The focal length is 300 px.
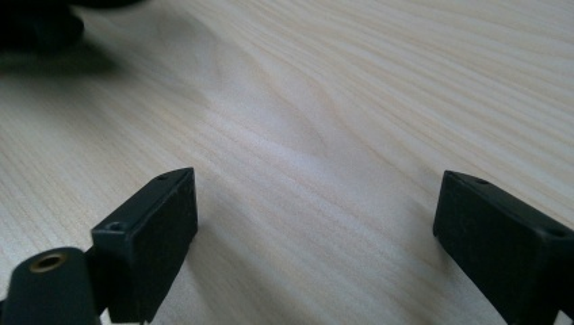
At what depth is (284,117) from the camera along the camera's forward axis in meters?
0.126

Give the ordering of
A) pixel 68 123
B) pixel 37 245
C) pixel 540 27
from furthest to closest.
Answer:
pixel 540 27 → pixel 68 123 → pixel 37 245

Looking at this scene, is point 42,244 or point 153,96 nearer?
point 42,244

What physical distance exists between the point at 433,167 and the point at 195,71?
11.3 cm

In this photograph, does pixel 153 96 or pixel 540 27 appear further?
pixel 540 27

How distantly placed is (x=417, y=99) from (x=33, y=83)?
176 mm

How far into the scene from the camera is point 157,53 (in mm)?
144

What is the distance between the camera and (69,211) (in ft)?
0.348

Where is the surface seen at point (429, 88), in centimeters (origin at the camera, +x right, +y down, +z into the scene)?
(6.6, -3.4, 13.4)

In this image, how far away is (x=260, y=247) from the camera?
0.100 meters

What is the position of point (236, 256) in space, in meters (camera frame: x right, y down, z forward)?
(-0.017, 0.032, 0.099)

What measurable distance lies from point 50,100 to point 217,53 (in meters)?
0.077

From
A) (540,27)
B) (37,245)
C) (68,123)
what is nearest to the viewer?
(37,245)

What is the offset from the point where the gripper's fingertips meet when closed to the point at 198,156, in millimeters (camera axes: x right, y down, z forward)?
(-44, -9, 5)

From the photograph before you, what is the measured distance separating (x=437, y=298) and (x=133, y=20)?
187 millimetres

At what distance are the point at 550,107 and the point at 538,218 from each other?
9.9cm

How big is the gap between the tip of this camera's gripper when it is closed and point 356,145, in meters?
0.025

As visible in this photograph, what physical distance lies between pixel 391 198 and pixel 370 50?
78 millimetres

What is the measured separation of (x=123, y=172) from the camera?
0.113m

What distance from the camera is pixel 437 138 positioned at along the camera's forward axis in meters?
0.121

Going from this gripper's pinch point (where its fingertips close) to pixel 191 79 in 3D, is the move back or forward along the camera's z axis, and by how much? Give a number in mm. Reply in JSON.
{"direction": "forward", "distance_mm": 24}

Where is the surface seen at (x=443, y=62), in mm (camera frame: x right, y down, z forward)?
(76, -48, 142)

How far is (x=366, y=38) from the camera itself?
0.491 ft

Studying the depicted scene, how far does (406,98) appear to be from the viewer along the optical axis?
131 millimetres

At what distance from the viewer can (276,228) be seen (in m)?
0.104

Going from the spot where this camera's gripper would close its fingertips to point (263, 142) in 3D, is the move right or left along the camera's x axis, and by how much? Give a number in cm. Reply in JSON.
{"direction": "left", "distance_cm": 1.8}
